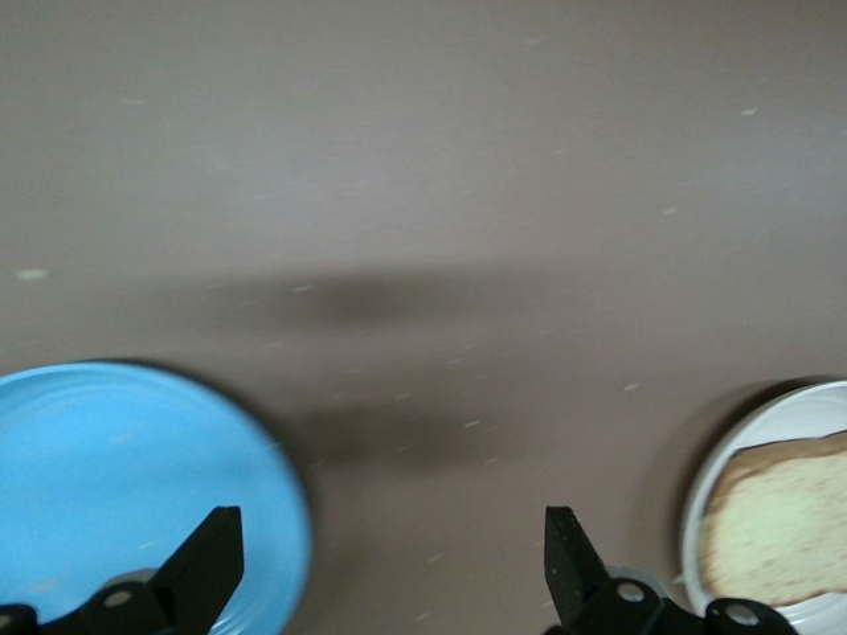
[request] Which half, bottom or top, does the slice seen at (774, 519) occupy after the frame is given a three-quarter turn clockwise? Return JSON.
[reply] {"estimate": "top"}
[request] In a 1x2 grid whose cells are indexed by increasing x, which cell contains the blue plate seen at (122, 453), column 0 or column 1? Return JSON.
[reply] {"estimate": "column 0"}
[request] If the slice seen at (774, 519) were removed, would the number of items to the left of the gripper, from the camera's view, go down? Return JSON.
[reply] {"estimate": "no"}
[request] Should a rope on the blue plate seen at (122, 453) be pulled leftwards to centre it in the frame? Return JSON.
[reply] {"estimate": "no"}
